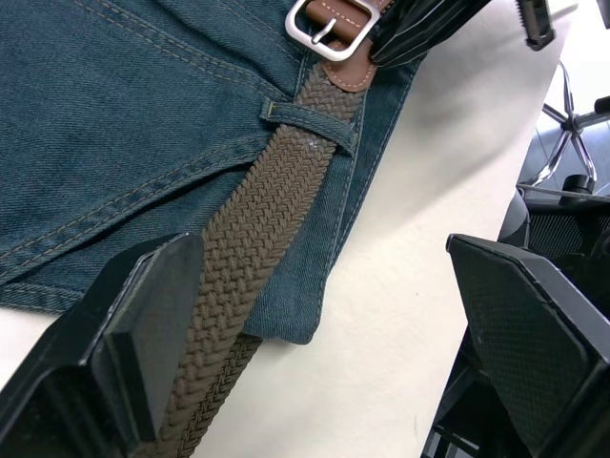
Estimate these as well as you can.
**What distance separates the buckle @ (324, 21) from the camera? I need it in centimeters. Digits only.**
19.4

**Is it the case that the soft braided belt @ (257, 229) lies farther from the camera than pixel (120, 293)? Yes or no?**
Yes.

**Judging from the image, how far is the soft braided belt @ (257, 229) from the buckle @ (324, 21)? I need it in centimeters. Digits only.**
11.7

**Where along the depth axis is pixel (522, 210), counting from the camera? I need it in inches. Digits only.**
15.8

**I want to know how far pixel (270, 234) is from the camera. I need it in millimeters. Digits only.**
160

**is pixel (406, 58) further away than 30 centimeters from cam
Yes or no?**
No.

